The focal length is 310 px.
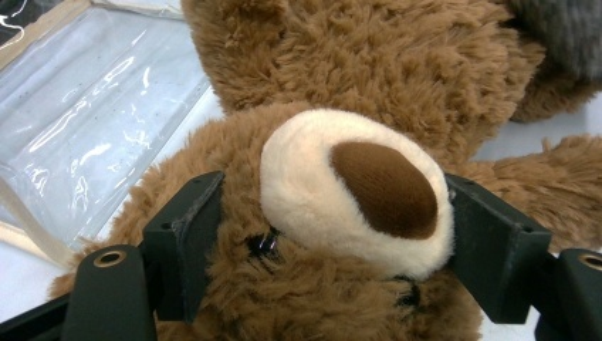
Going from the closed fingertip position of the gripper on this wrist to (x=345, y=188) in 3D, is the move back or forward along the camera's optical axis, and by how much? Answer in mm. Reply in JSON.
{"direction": "back", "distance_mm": 37}

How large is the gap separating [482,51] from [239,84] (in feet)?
0.38

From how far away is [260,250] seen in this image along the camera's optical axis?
82 mm

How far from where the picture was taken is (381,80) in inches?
5.35

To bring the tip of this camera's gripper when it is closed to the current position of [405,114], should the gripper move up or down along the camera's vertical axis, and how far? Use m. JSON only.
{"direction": "up", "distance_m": 0.032}

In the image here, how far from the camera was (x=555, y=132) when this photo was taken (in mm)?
214

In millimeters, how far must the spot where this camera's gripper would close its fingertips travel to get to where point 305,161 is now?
36

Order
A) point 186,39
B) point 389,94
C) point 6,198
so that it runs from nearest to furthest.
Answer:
point 389,94 → point 6,198 → point 186,39

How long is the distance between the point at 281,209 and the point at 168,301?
3.3 centimetres

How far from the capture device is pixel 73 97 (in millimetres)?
267

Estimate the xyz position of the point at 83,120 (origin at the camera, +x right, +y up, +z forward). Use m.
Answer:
(-0.180, 0.042, 0.252)

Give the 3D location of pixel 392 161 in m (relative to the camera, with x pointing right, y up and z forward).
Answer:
(0.025, 0.003, 0.083)

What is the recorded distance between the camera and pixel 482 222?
75mm

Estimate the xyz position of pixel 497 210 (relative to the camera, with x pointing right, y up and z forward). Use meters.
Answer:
(0.047, -0.010, 0.073)

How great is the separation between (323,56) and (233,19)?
44 millimetres

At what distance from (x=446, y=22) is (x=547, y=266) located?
4.54 inches

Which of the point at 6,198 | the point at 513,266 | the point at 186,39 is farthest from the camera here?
the point at 186,39

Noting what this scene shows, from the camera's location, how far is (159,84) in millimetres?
267

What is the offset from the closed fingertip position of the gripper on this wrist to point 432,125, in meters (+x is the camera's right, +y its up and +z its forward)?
(0.049, 0.027, 0.023)

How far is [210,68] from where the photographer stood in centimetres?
15.2

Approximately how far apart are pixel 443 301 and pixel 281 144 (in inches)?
2.50

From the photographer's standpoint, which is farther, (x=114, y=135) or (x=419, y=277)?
(x=114, y=135)

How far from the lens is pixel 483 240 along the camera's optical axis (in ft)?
0.24

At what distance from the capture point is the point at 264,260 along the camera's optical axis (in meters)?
0.08

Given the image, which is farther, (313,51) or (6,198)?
(6,198)

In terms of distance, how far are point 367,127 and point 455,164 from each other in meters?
0.07

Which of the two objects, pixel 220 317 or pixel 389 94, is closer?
pixel 220 317
